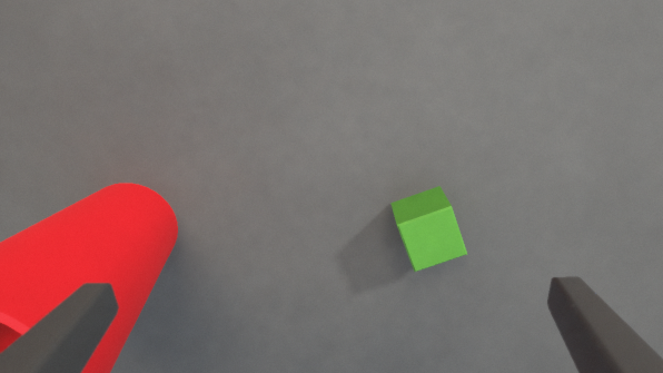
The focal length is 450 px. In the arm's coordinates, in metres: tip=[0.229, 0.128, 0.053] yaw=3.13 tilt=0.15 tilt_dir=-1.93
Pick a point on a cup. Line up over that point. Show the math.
Cup: pixel (78, 253)
Where the gripper would land: (334, 158)
Error right in the image ≈ -0.086 m
Error up in the image ≈ -0.009 m
Image right, in the arm's axes = (cos(yaw), sin(yaw)) = (cos(3.13), sin(3.13)) = (-1.000, 0.012)
Image up, in the arm's axes = (-sin(yaw), cos(yaw)) = (-0.012, -1.000)
Move = error right * image right + error up * image up = -0.086 * (-1.000, 0.012) + (-0.009) * (-0.012, -1.000) = (0.086, 0.008) m
New position = tip + move = (0.229, 0.128) + (0.086, 0.008) = (0.315, 0.136) m
Distance to move = sqrt(0.086^2 + 0.008^2) = 0.086 m
Lined up before moving (within 0.02 m)? 0.086 >= 0.02, so no
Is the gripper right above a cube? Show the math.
Cube: pixel (428, 228)
Where the gripper would land: (334, 158)
Error right in the image ≈ 0.041 m
Error up in the image ≈ -0.027 m
Image right, in the arm's axes = (cos(yaw), sin(yaw)) = (cos(3.13), sin(3.13)) = (-1.000, 0.012)
Image up, in the arm's axes = (-sin(yaw), cos(yaw)) = (-0.012, -1.000)
Move = error right * image right + error up * image up = 0.041 * (-1.000, 0.012) + (-0.027) * (-0.012, -1.000) = (-0.041, 0.027) m
New position = tip + move = (0.229, 0.128) + (-0.041, 0.027) = (0.188, 0.155) m
Distance to move = sqrt((-0.041)^2 + 0.027^2) = 0.049 m
Lined up (within 0.02 m)? 0.049 >= 0.02, so no
